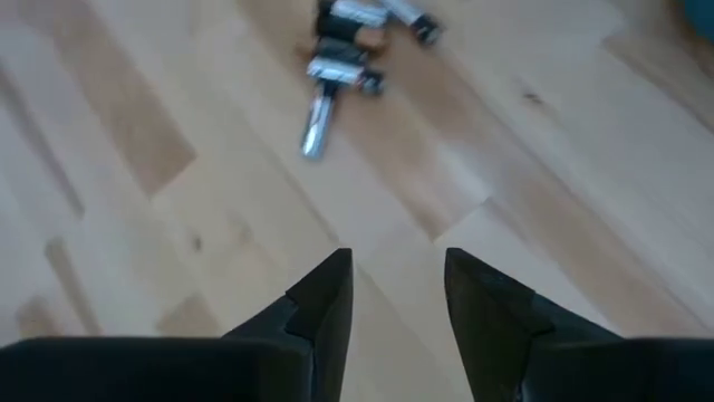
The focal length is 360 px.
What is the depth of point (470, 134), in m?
0.221
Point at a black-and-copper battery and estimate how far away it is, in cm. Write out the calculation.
Location: (326, 88)
Edge pixels: (310, 157), (328, 80)
Apparent size = √((328 - 310)² + (157 - 80)²) = 79 px
True size ≈ 5.2 cm
Distance = focal length · true size / apparent size = 360 · 5.2 / 79 = 23.7 cm
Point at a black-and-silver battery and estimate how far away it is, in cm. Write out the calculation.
Location: (353, 76)
Edge pixels: (310, 63), (383, 85)
Apparent size = √((383 - 310)² + (85 - 63)²) = 76 px
True size ≈ 5.0 cm
Distance = focal length · true size / apparent size = 360 · 5.0 / 76 = 23.7 cm
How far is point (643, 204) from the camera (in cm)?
19.8
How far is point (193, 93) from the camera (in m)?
0.261
